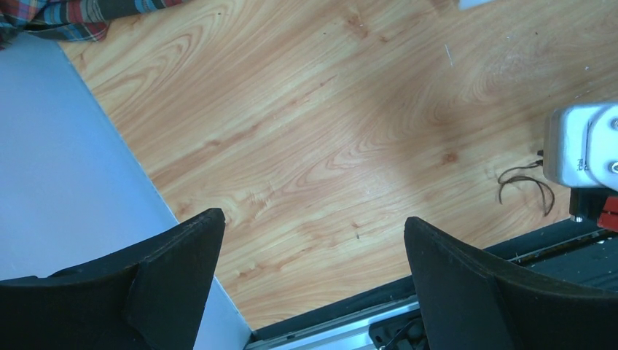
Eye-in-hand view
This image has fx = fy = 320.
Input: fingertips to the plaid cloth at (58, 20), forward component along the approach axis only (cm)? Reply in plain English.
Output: The forward distance from the fingertips along the tool axis to the plaid cloth at (58, 20) is 26.9 centimetres.
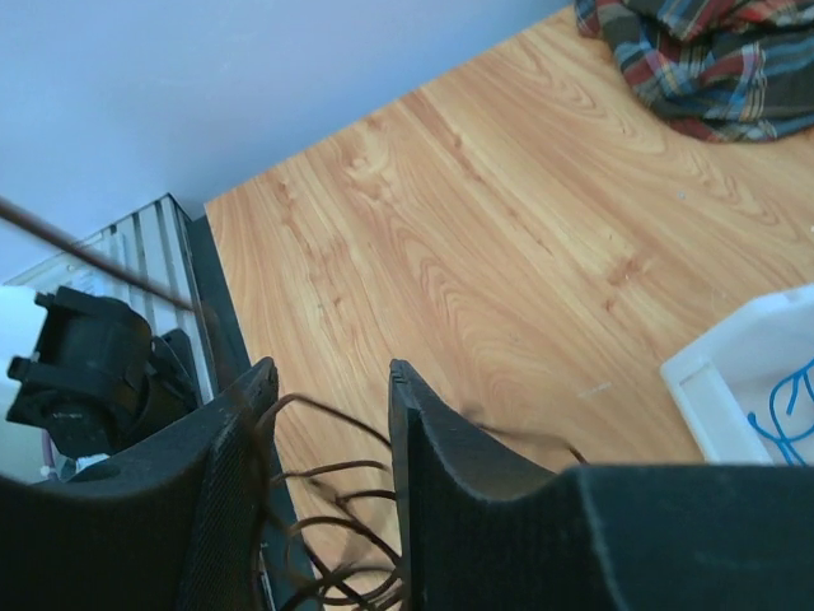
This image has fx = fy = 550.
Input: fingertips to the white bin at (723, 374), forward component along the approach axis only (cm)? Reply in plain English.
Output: The forward distance from the fingertips along the tool axis to the white bin at (723, 374) is 8.2 centimetres.
